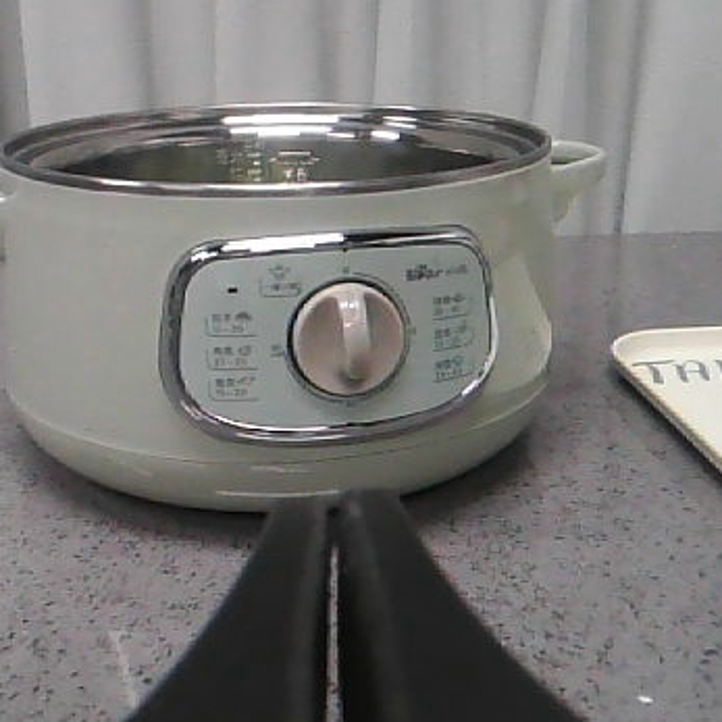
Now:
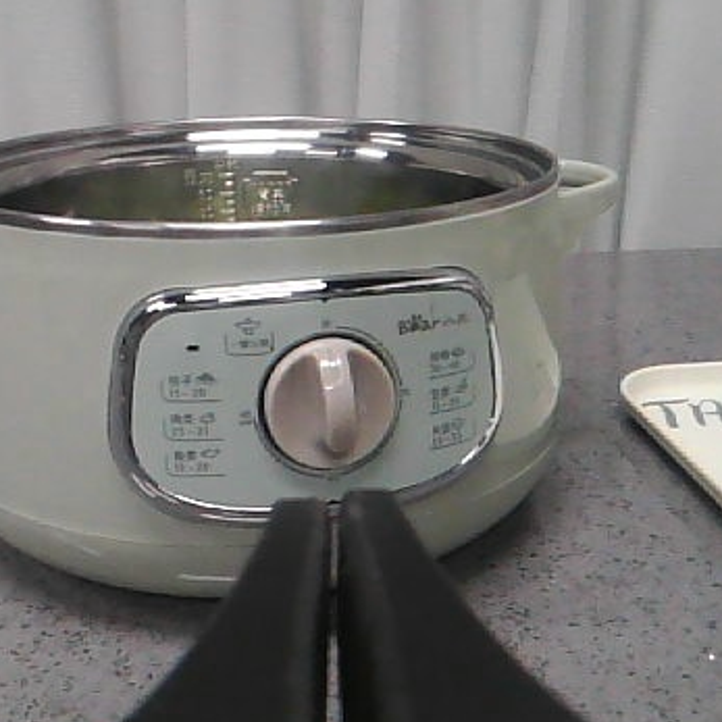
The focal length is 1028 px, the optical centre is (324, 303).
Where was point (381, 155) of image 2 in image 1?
[394, 136]
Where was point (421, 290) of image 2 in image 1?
[426, 243]
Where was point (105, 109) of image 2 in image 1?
[138, 99]
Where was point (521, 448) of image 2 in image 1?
[515, 386]
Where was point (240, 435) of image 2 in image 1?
[272, 366]
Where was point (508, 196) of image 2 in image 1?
[503, 165]
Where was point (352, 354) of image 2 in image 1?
[367, 297]
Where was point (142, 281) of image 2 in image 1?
[188, 234]
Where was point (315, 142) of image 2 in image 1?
[335, 126]
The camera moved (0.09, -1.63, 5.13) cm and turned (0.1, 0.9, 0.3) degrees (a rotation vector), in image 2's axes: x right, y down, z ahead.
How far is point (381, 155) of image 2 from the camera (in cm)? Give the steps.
Match in image 1: (394, 136)
Lens distortion: small
With the camera's turn undone = (394, 136) rotated by (-0.1, -0.9, -0.3) degrees = (377, 138)
Disparity in y = 138 - 155 = -17 px
Pixels from centre = 138 - 303 = -165 px
Depth = (focal length * move down - pixels from centre * move ahead) / disparity = (1028 * (-1.63) - (-165) * 5.13) / (-17) = (-1675.64 - (-846.45)) / (-17) = -829.19 / (-17) = 48.8 cm
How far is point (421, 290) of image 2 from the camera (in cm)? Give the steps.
Match in image 1: (426, 243)
Lens distortion: small
With the camera's turn undone = (426, 243) rotated by (-0.1, -0.9, -0.3) degrees = (409, 244)
Disparity in y = 244 - 290 = -46 px
Pixels from centre = 244 - 303 = -59 px
Depth = (focal length * move down - pixels from centre * move ahead) / disparity = (1028 * (-1.63) - (-59) * 5.13) / (-46) = (-1675.64 - (-302.67)) / (-46) = -1372.97 / (-46) = 29.8 cm
